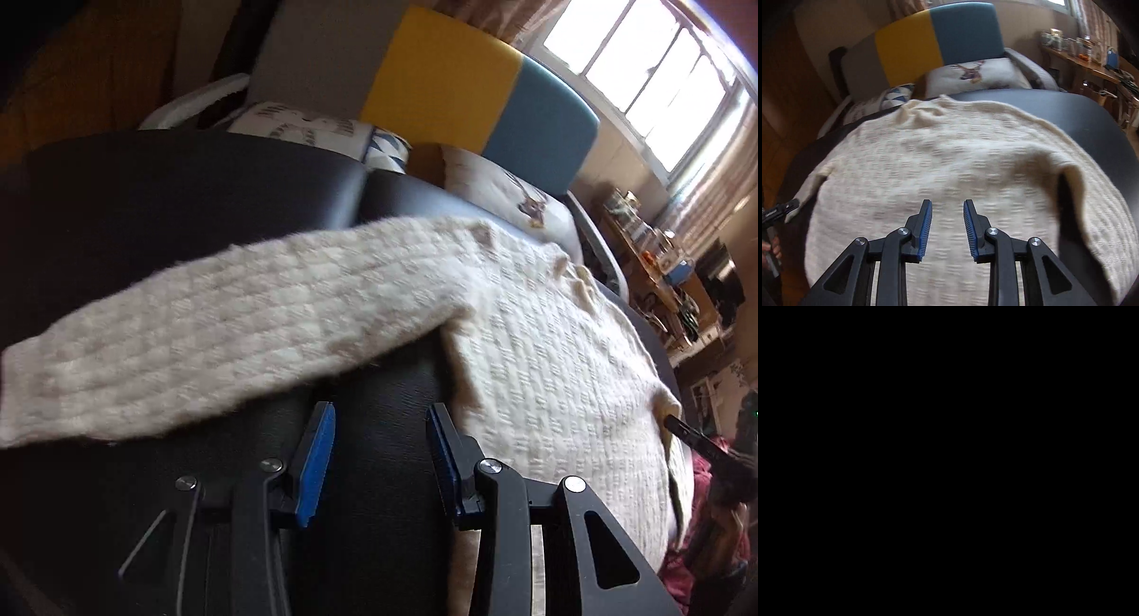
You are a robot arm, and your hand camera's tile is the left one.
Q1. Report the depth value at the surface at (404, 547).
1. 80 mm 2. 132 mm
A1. 2. 132 mm

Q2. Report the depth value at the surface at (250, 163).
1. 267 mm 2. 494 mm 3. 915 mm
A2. 1. 267 mm

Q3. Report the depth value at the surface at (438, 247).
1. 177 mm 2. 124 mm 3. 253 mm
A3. 3. 253 mm

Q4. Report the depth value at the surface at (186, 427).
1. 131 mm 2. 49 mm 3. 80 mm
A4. 1. 131 mm

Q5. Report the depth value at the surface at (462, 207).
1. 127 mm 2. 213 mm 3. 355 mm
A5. 3. 355 mm

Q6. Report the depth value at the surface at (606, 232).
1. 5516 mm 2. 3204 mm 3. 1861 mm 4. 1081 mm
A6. 4. 1081 mm

